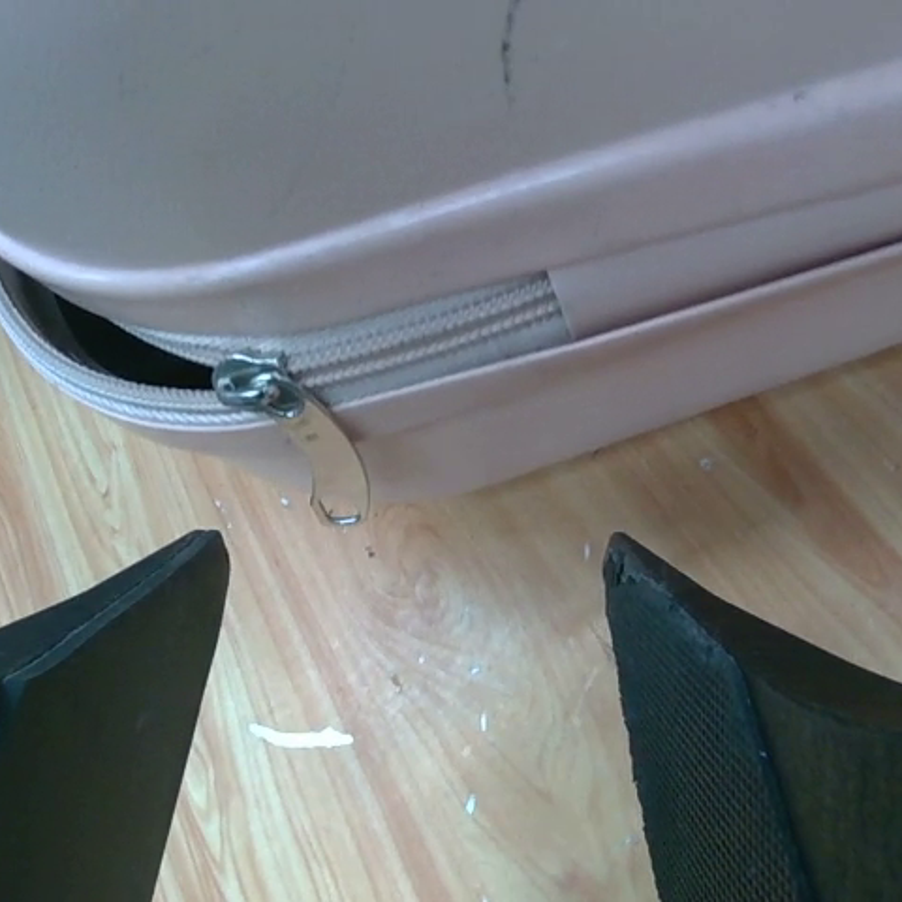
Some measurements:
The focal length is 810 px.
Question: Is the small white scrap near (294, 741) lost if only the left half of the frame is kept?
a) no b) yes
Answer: a) no

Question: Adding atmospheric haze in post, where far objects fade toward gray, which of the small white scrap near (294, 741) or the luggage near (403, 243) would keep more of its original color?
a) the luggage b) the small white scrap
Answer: a) the luggage

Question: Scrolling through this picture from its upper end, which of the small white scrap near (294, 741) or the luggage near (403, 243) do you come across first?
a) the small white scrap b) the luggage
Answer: b) the luggage

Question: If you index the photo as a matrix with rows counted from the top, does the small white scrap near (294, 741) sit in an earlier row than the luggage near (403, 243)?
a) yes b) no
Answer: b) no

